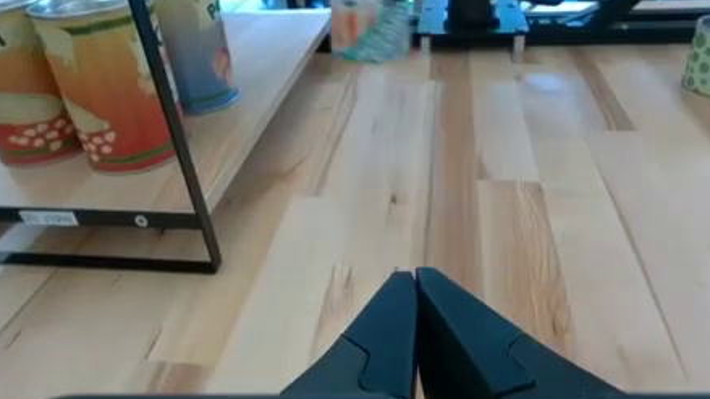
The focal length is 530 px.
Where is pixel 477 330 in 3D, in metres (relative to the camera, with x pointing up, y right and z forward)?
(-0.019, 0.018, 0.076)

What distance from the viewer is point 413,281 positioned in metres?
0.099

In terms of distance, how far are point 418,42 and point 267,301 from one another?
0.432 metres

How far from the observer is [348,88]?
1.770 ft

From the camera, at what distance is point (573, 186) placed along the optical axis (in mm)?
366

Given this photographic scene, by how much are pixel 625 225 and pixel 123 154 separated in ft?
1.039

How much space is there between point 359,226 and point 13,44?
23.4 cm

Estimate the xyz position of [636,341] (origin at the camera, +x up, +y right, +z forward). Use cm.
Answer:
(-7.0, 13.8, 25.4)

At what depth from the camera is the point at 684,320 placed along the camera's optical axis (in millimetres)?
262

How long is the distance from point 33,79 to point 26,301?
0.133 m

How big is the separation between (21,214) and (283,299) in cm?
16.6

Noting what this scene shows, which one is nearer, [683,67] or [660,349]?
[660,349]

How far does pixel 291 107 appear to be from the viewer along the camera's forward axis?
20.10 inches

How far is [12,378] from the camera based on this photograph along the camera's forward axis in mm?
261

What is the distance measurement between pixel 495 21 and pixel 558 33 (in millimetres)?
73

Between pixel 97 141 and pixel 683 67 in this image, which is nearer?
pixel 97 141

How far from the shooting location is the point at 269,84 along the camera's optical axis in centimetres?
44.6

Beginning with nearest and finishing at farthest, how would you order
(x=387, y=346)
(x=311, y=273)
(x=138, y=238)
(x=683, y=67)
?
(x=387, y=346), (x=311, y=273), (x=138, y=238), (x=683, y=67)

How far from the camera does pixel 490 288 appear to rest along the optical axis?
29.2 centimetres

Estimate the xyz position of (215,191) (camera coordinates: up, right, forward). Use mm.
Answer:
(5, -84, 319)

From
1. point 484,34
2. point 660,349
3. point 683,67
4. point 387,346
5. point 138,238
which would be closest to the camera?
point 387,346

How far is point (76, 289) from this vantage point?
1.025 feet

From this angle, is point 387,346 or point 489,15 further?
point 489,15
